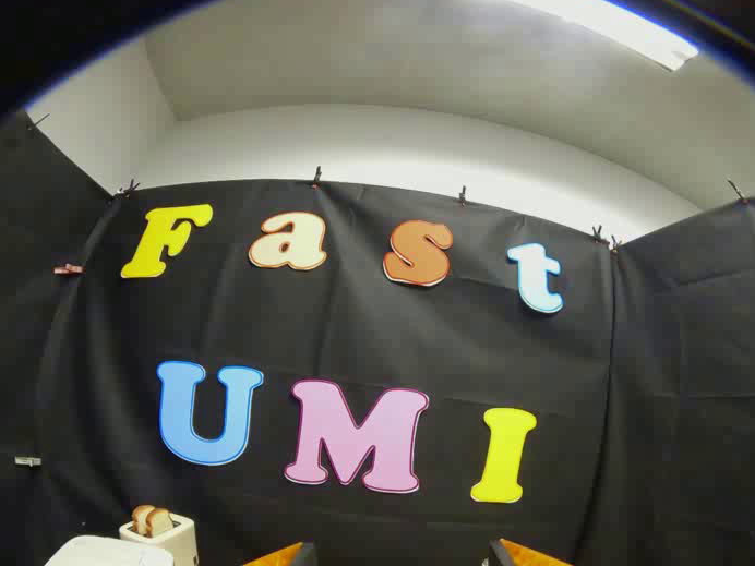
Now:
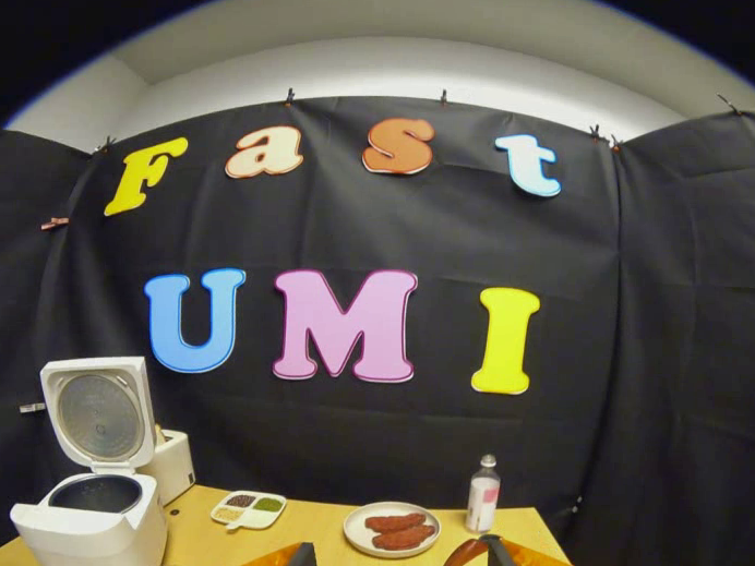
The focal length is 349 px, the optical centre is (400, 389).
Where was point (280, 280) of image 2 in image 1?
[298, 388]
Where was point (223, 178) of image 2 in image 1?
[245, 263]
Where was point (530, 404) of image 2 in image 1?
[522, 509]
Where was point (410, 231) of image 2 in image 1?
[423, 346]
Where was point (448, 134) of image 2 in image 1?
[465, 241]
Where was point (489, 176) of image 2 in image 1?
[499, 291]
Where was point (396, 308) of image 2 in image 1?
[407, 426]
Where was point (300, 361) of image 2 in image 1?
[312, 468]
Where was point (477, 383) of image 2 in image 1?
[476, 494]
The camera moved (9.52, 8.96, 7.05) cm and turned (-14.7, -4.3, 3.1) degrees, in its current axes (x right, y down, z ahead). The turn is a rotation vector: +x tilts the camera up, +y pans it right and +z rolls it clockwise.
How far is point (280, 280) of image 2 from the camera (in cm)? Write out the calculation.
Match in image 1: (298, 388)
Lens distortion: too large to triangulate
Depth by eye ~ 82.3 cm
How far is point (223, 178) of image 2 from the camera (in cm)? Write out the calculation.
Match in image 1: (245, 263)
Lens distortion: too large to triangulate
Depth by eye ~ 74.8 cm
